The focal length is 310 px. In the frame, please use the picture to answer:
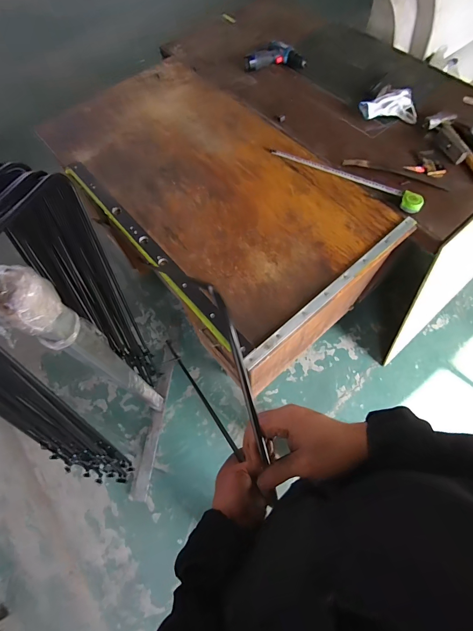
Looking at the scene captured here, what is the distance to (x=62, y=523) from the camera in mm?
1308

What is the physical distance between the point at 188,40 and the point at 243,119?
59.3 cm

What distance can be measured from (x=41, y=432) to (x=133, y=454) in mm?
646

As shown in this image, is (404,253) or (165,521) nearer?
(165,521)

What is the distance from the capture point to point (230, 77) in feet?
3.944

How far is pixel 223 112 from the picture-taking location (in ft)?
3.636

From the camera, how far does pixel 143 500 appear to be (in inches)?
50.51

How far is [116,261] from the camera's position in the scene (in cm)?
167.1

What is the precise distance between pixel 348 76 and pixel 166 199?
101.1cm

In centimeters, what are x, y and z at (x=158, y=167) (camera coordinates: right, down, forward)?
(-25.8, -49.1, 102.9)

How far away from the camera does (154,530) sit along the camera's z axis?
49.43 inches

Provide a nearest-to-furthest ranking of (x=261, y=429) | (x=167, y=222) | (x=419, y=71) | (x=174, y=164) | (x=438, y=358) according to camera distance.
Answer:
1. (x=261, y=429)
2. (x=167, y=222)
3. (x=174, y=164)
4. (x=419, y=71)
5. (x=438, y=358)

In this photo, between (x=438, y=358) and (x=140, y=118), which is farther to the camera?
(x=438, y=358)

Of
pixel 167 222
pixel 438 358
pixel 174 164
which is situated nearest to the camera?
pixel 167 222

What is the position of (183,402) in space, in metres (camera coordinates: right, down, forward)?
(-0.249, 0.404, 1.441)

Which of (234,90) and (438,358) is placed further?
(438,358)

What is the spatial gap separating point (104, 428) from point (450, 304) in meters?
1.816

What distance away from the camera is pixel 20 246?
77.3 centimetres

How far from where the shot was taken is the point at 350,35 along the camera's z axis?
123.1cm

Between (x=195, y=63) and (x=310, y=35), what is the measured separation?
0.482m

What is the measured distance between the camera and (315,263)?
83.1 cm

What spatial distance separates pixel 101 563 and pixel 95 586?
72mm

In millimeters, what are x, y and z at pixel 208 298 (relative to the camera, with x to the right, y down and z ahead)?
(-73, -44, 811)
